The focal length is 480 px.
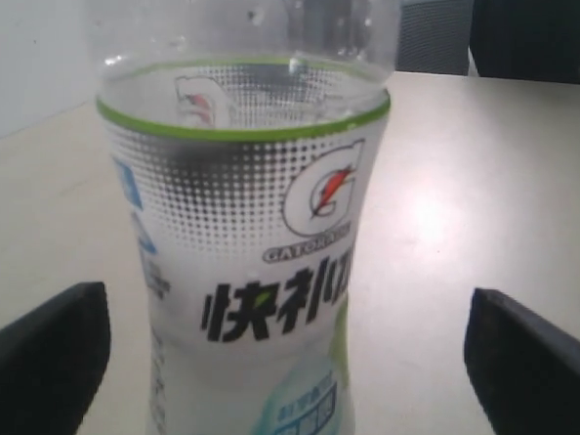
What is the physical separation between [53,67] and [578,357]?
525 mm

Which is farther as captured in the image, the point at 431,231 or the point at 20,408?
the point at 431,231

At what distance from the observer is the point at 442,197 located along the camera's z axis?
1.130 feet

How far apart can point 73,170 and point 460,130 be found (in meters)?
0.351

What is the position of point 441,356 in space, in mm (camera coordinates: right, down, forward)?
(67, 61, 216)

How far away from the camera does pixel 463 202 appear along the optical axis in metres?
0.339

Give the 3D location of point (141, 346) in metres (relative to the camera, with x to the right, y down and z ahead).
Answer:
(-0.067, 0.058, 0.220)

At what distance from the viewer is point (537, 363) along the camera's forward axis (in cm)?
9.2

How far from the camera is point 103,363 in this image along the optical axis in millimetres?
118

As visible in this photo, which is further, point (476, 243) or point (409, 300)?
point (476, 243)

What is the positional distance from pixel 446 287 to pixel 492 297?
15.2cm

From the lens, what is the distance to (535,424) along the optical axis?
0.094m

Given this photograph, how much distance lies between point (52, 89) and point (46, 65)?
0.026 metres

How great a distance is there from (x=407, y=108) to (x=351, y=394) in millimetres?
395

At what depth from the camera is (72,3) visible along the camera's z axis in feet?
1.604

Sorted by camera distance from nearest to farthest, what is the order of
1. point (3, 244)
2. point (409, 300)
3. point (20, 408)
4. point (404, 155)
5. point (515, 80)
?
point (20, 408), point (409, 300), point (3, 244), point (404, 155), point (515, 80)

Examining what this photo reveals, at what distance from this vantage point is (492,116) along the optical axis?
0.501 metres

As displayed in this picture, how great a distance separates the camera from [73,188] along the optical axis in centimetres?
35.5

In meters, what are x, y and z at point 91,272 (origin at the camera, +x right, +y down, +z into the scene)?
(-0.109, 0.030, 0.267)

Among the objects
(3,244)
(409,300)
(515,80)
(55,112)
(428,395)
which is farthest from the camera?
(515,80)

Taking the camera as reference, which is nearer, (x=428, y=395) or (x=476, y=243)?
(x=428, y=395)

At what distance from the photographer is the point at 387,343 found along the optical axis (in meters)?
0.222

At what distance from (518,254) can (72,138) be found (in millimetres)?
382
